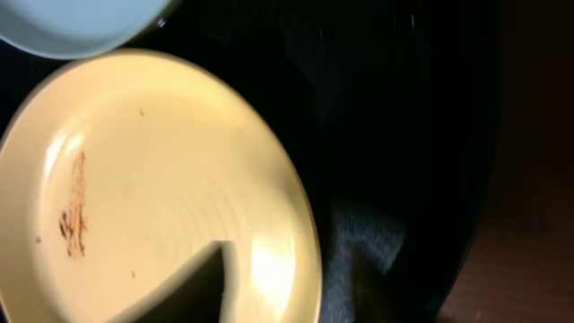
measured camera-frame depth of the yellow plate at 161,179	0.140 m
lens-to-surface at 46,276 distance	0.161 m
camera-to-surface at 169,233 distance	0.140 m
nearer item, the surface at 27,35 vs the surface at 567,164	the surface at 567,164
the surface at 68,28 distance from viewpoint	0.160 m
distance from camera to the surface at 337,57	0.124 m
